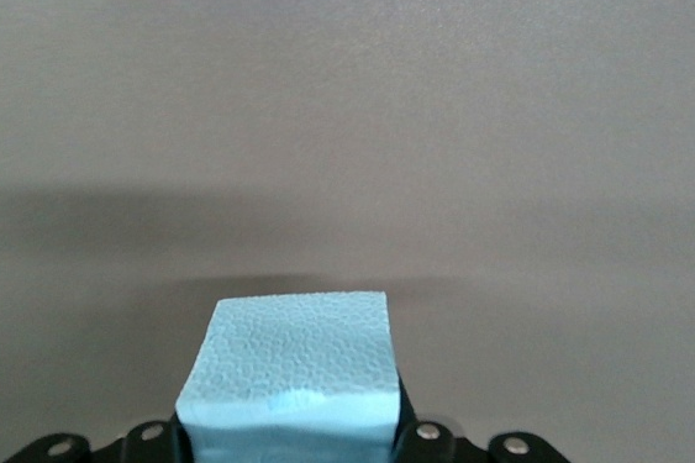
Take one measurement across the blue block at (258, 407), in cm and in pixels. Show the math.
Actual size ≈ 5.5 cm
Endpoints: (177, 407), (399, 407)
Apparent size = 399 − 177 = 222 px
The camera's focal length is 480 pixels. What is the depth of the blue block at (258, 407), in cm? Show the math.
Depth = focal length × actual size / apparent size = 480 × 5.5 / 222 = 11.9 cm
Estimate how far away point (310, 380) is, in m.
0.123
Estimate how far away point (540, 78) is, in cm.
21.8
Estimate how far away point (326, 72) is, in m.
0.210
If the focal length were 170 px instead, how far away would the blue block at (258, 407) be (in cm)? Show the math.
Depth = focal length × actual size / apparent size = 170 × 5.5 / 222 = 4.2 cm
